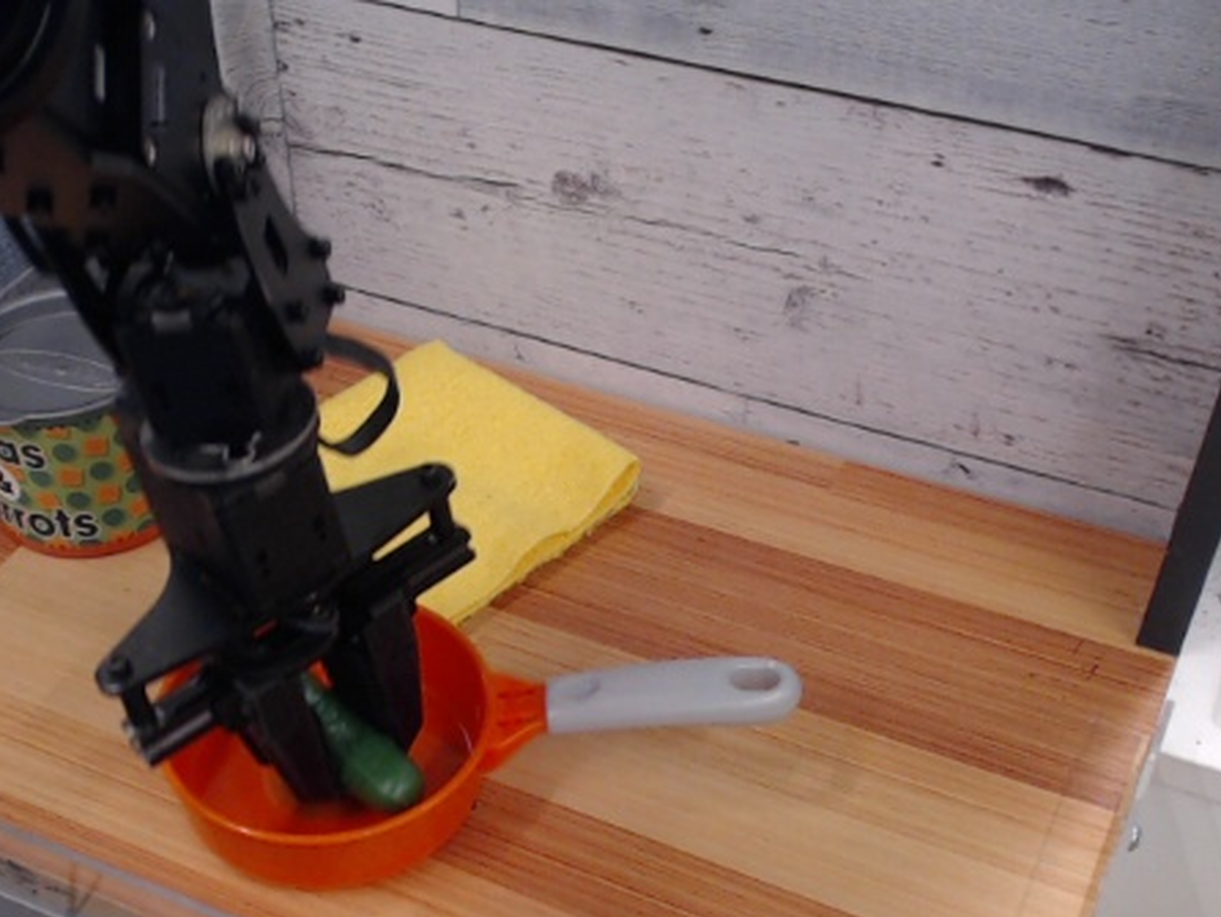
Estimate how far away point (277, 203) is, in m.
0.342
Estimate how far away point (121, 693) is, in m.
0.383
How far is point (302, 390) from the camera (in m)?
0.376
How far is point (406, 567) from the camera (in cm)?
42.4
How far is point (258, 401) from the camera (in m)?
0.354
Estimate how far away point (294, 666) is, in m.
0.413
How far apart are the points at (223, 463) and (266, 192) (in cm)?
5.9
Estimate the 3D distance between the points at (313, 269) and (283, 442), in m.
0.039
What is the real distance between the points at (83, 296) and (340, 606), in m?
0.106
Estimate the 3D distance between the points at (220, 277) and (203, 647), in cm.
8.6
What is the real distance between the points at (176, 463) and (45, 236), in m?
0.056
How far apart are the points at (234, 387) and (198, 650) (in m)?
0.067
